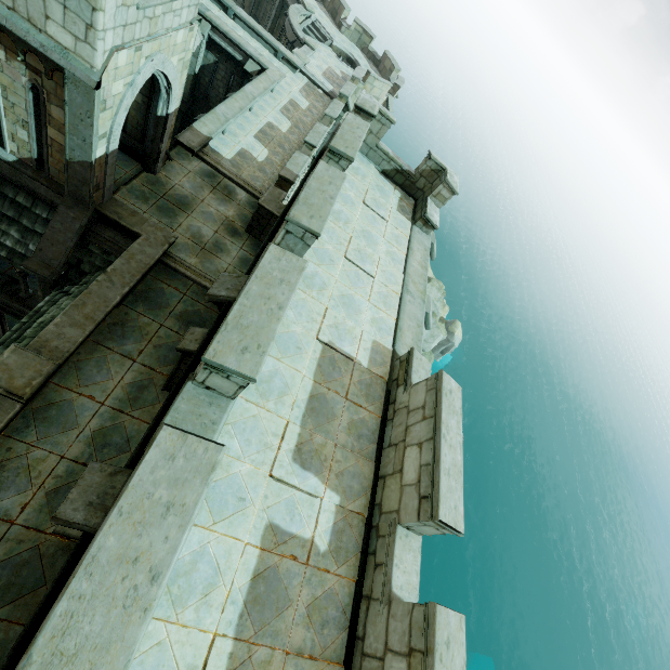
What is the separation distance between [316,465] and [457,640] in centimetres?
263

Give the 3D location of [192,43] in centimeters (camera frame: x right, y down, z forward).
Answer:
(-389, -795, 955)

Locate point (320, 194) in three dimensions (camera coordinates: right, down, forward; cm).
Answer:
(-25, -260, 642)

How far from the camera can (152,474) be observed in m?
3.04

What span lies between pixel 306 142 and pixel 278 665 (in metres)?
17.3

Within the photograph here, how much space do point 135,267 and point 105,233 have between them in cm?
184

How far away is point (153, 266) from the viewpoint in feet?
34.8

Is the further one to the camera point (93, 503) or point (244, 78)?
point (244, 78)

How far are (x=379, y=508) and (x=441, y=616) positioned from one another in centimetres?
171

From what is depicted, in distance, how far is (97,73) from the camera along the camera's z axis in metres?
7.00

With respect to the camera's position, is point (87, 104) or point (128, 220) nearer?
point (87, 104)

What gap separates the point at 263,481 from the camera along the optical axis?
4.80 m

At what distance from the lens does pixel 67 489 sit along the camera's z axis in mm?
7254

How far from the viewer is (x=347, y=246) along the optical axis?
27.8ft

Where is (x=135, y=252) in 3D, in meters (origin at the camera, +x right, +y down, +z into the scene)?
(-5.56, -2.30, 9.78)

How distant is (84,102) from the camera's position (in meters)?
7.40

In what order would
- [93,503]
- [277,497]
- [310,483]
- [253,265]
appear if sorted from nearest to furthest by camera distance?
[93,503] < [277,497] < [310,483] < [253,265]

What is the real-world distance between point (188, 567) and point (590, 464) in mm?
90692

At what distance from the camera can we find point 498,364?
207ft

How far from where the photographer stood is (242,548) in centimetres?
430

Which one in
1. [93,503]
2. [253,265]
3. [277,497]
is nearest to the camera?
[93,503]

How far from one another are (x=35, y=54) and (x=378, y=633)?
38.6 feet

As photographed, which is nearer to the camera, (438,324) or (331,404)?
(331,404)
